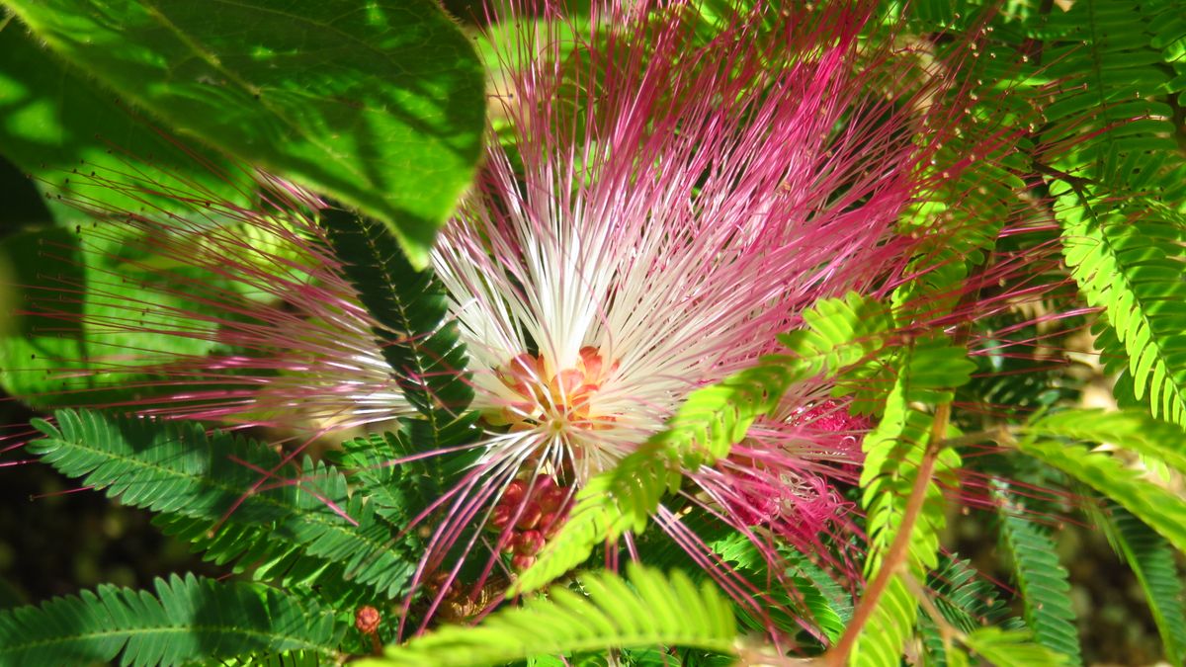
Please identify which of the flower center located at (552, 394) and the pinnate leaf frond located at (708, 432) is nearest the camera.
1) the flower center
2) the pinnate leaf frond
2
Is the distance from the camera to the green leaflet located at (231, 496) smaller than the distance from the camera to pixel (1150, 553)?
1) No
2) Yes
2
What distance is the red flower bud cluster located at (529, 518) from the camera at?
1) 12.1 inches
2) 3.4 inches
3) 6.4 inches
3
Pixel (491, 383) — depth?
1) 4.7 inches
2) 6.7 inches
2
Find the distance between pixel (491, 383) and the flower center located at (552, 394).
0.3 inches.
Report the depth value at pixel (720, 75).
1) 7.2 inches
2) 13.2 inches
1
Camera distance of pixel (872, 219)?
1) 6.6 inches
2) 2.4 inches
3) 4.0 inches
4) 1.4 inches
1
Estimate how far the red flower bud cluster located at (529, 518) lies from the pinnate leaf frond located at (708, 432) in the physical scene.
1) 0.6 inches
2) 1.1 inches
2
